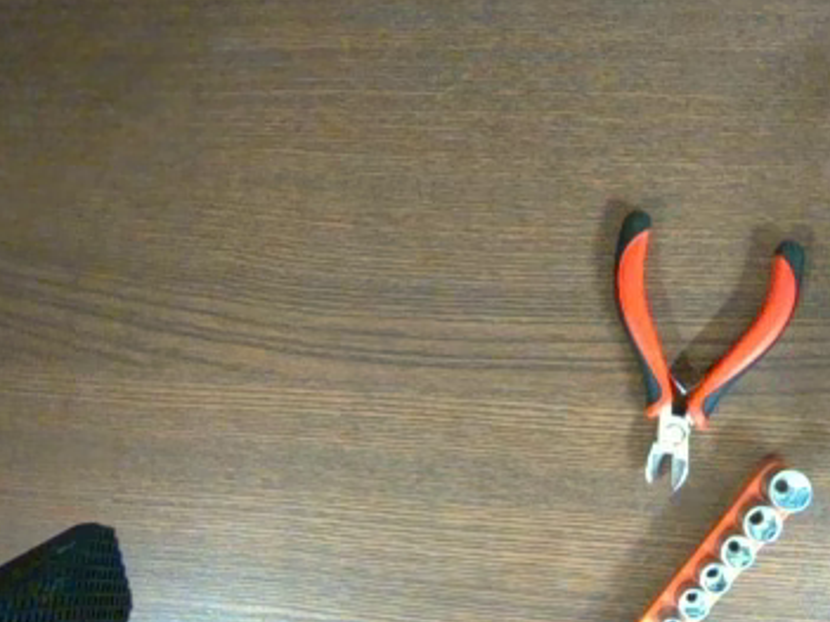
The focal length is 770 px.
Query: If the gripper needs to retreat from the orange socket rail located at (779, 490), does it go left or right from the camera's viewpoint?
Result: Left.
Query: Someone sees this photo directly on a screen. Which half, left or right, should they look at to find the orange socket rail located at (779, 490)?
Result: Right.
